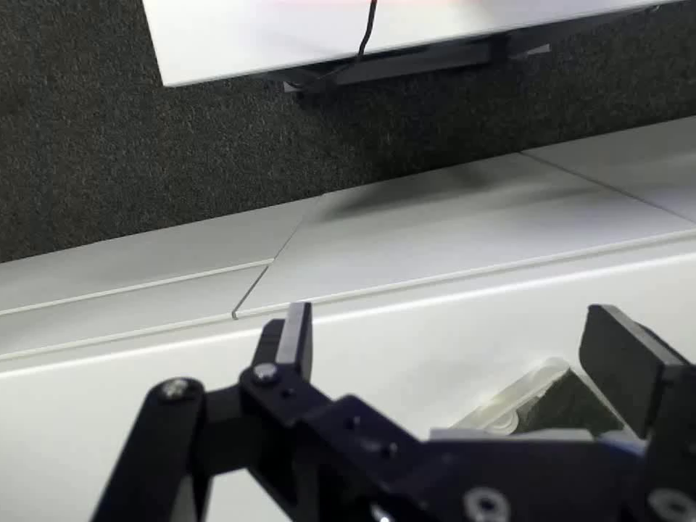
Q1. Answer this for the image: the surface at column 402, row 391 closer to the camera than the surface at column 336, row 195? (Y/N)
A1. Y

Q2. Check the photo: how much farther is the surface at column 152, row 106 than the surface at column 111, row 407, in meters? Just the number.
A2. 0.758

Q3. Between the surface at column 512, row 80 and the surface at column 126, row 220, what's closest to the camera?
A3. surface at column 512, row 80

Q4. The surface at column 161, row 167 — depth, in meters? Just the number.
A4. 1.311

